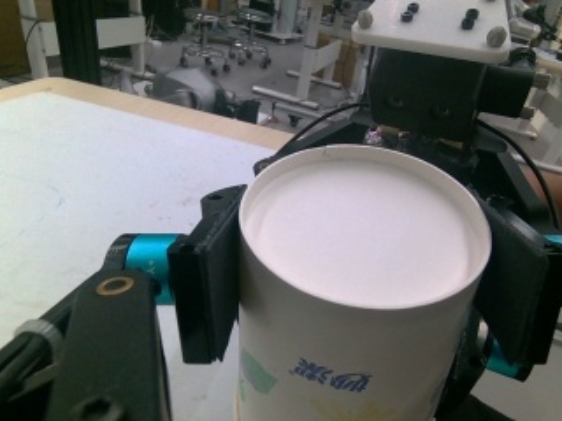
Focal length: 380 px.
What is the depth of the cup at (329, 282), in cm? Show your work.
Physical size ≈ 4.9 cm
Edges: (240, 282), (476, 284)
Size in pixels = √((476 - 240)² + (284 - 282)²) = 236 px
Depth = focal length · physical size / size in pixels = 380 · 4.9 / 236 = 7.9 cm
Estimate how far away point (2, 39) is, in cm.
201.7
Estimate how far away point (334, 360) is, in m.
0.076
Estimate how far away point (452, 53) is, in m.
0.126
